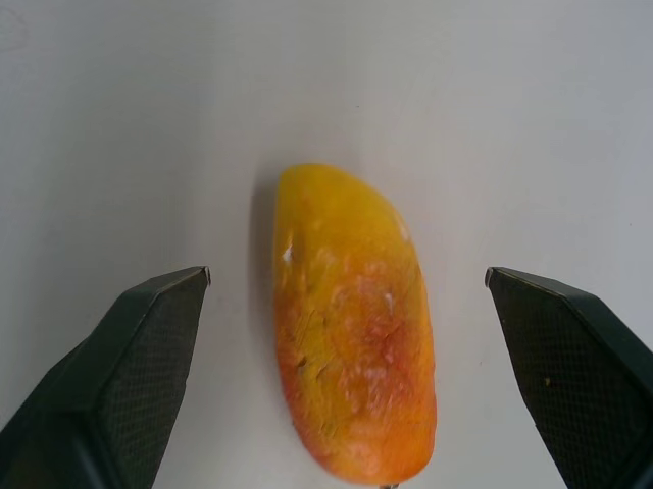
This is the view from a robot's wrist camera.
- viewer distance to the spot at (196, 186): 152 mm
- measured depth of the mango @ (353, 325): 113 mm
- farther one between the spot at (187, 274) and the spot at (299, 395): The spot at (299, 395)
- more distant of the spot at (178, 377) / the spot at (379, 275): The spot at (379, 275)
